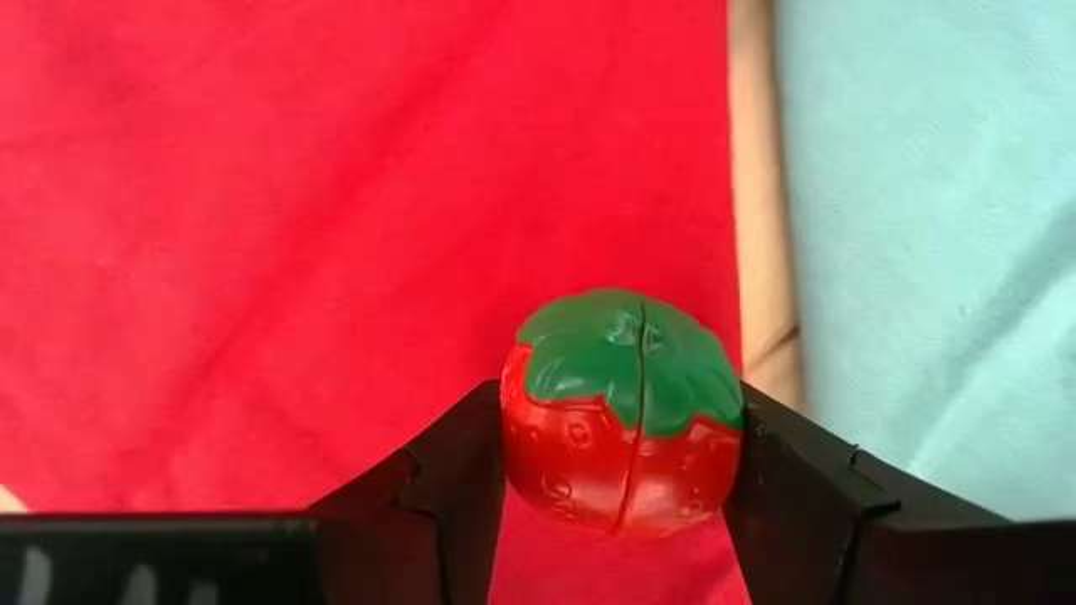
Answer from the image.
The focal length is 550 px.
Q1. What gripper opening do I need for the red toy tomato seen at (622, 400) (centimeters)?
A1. 3.7 cm.

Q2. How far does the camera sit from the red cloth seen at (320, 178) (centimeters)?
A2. 11.9 cm.

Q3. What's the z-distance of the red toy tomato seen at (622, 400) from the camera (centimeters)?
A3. 8.1 cm.

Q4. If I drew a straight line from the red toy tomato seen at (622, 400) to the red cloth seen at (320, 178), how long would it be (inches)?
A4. 3.3 in.

